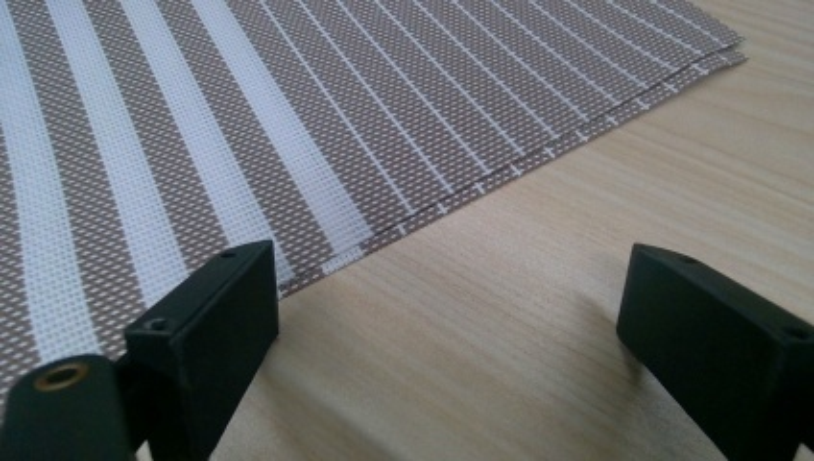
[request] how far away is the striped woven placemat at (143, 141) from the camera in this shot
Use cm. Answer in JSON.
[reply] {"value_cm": 12.8}
